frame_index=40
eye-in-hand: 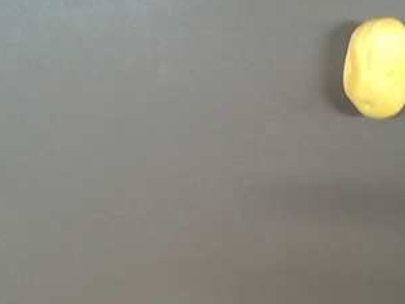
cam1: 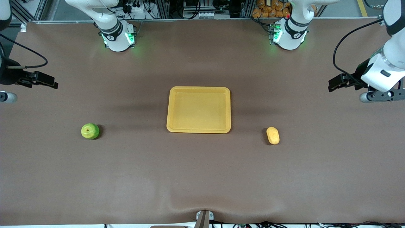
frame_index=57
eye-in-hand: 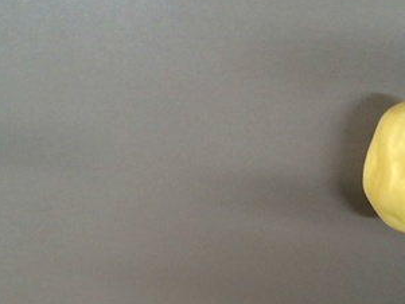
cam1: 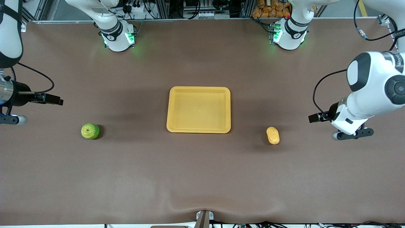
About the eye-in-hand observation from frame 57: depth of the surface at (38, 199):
36.9 centimeters
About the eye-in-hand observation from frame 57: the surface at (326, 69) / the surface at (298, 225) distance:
10.7 centimeters
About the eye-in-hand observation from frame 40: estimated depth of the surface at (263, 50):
48.5 centimeters
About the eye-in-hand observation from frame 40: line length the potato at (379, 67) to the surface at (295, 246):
19.6 centimeters
